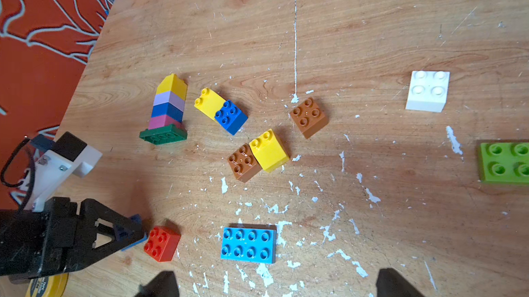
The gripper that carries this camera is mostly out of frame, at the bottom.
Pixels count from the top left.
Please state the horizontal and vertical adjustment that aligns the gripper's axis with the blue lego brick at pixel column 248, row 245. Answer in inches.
Left 1.3 in, down 4.4 in
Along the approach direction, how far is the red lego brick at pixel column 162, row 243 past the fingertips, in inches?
5.6 in
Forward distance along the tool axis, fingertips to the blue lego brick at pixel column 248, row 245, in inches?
4.7 in
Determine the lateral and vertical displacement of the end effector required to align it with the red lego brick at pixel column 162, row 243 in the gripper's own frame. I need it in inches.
Left 5.6 in, down 5.3 in
